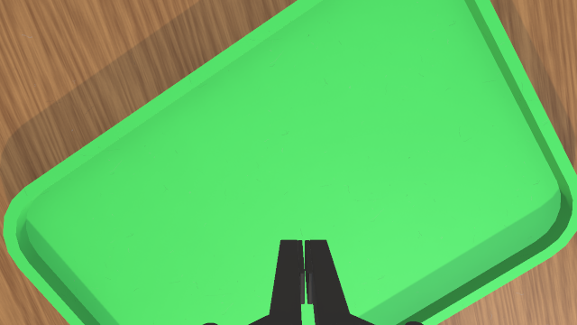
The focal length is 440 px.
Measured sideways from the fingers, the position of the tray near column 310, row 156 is 6 millimeters right.
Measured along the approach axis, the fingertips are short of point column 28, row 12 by 65 millimeters.
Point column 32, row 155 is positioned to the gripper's left.
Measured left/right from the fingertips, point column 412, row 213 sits 57 millimeters right.
